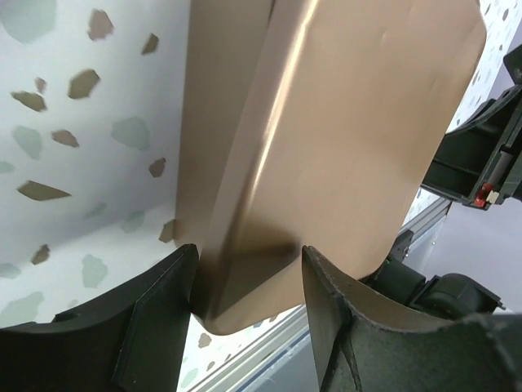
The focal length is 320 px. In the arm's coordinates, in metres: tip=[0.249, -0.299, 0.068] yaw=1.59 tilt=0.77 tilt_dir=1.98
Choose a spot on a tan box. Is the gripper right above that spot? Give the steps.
Tan box: at (357, 86)
Going straight down, the gripper lands at: (248, 251)
Offset right in the image ~ 0.049 m
Offset up in the image ~ 0.069 m
Image right, in the arm's axes = (cos(yaw), sin(yaw)) = (cos(1.59), sin(1.59)) = (-0.019, 1.000)
Image up, in the arm's axes = (-sin(yaw), cos(yaw)) = (-1.000, -0.019)
Move = offset right * image right + offset up * image up = 0.049 * (-0.019, 1.000) + 0.069 * (-1.000, -0.019) = (-0.070, 0.048) m
Target = tip + move = (0.249, -0.299) + (-0.070, 0.048) = (0.179, -0.251) m
Distance to move = sqrt((-0.070)**2 + 0.048**2) = 0.085 m
Lined up (within 0.02 m)? 0.085 >= 0.02, so no
